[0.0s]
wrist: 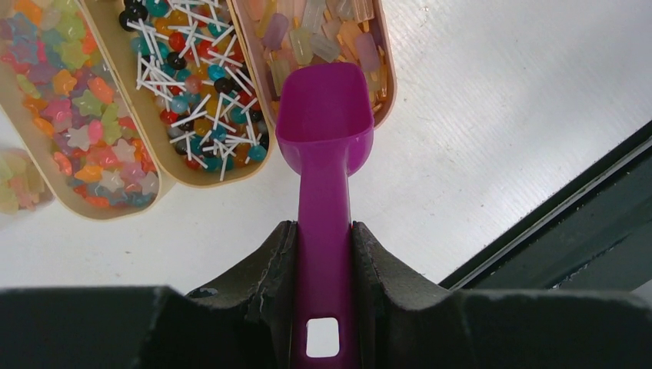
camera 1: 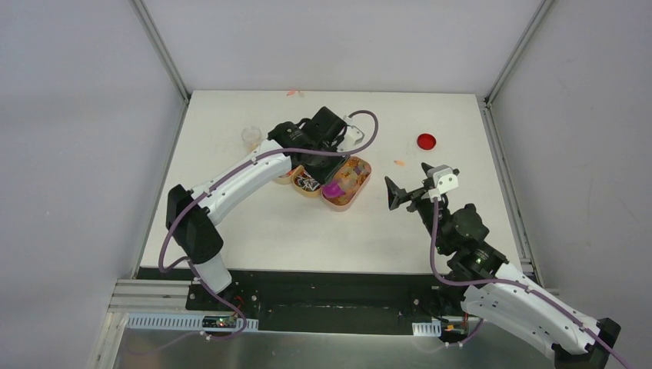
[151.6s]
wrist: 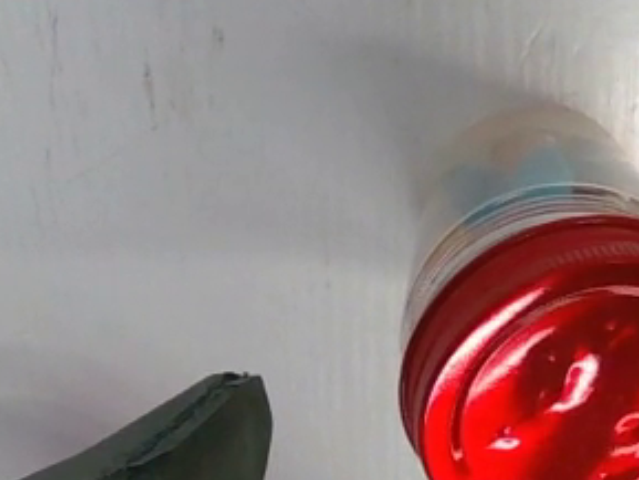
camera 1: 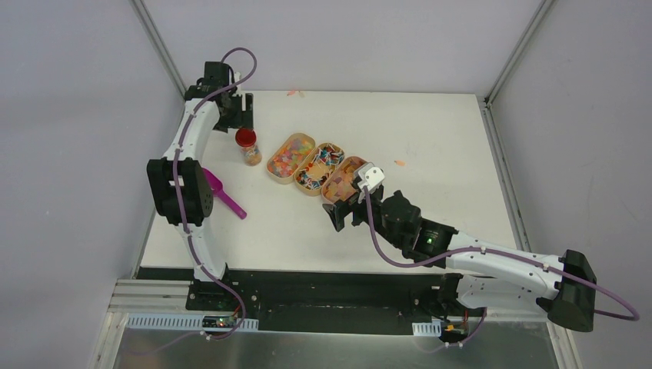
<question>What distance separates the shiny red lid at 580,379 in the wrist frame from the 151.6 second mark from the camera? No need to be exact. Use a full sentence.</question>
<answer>The z-distance from the camera to the shiny red lid at 580,379 in the wrist frame from the 151.6 second mark is 0.16 m.</answer>
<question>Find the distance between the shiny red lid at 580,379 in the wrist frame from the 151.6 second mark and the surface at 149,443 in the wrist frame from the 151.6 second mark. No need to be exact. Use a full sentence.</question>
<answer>The distance separating the shiny red lid at 580,379 in the wrist frame from the 151.6 second mark and the surface at 149,443 in the wrist frame from the 151.6 second mark is roughly 0.08 m.</answer>
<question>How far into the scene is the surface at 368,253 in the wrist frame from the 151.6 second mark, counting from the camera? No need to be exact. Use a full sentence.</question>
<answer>The depth of the surface at 368,253 in the wrist frame from the 151.6 second mark is 0.29 m.</answer>
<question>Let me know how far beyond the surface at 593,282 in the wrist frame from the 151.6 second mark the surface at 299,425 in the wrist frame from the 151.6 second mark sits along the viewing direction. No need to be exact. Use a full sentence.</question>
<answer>The surface at 299,425 in the wrist frame from the 151.6 second mark is farther from the camera than the surface at 593,282 in the wrist frame from the 151.6 second mark by 0.16 m.</answer>
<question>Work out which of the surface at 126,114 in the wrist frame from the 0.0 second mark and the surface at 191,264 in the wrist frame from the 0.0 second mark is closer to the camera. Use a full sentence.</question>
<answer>Between the surface at 126,114 in the wrist frame from the 0.0 second mark and the surface at 191,264 in the wrist frame from the 0.0 second mark, the one closer to the camera is the surface at 126,114 in the wrist frame from the 0.0 second mark.</answer>
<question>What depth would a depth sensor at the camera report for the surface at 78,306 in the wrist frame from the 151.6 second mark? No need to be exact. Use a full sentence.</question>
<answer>The surface at 78,306 in the wrist frame from the 151.6 second mark appears at a camera distance of 0.31 m.</answer>
